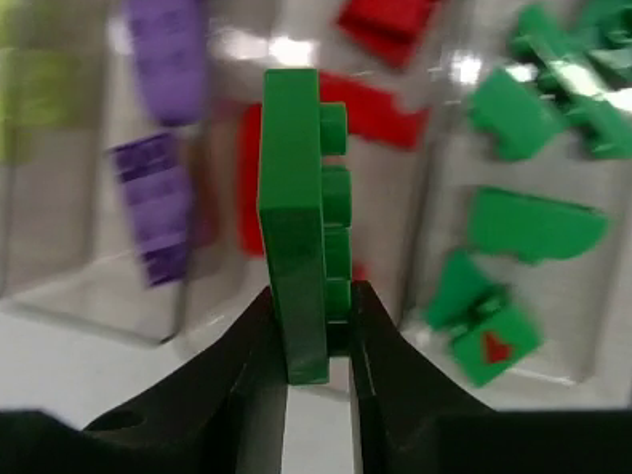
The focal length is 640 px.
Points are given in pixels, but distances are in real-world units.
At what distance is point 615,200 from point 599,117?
41 mm

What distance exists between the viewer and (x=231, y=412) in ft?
0.259

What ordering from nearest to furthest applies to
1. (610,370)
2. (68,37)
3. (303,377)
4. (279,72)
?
(279,72) → (303,377) → (610,370) → (68,37)

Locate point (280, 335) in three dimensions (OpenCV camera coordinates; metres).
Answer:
(-0.007, 0.019, 0.122)

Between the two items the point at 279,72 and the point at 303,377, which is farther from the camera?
the point at 303,377

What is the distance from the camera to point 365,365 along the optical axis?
0.094 m

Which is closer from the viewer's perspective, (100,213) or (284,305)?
(284,305)

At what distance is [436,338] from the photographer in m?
0.269

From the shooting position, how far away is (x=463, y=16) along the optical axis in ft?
0.808

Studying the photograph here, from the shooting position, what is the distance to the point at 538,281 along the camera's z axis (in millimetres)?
255

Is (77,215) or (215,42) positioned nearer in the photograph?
(215,42)

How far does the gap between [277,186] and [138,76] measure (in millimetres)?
192

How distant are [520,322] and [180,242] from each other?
0.462 ft

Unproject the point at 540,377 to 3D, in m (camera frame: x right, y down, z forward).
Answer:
(0.093, 0.058, 0.261)

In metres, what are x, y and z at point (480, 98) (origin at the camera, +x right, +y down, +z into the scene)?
(0.058, -0.049, 0.220)

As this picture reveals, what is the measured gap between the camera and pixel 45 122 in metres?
0.267

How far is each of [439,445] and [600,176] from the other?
232 mm

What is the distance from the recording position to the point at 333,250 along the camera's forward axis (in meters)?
0.118

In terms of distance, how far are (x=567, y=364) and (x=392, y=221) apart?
93 mm

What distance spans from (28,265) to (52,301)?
0.187 ft

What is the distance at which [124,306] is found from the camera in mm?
311

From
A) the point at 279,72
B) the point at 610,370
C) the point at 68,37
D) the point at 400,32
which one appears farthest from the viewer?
the point at 68,37

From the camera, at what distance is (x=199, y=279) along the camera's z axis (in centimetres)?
27.0
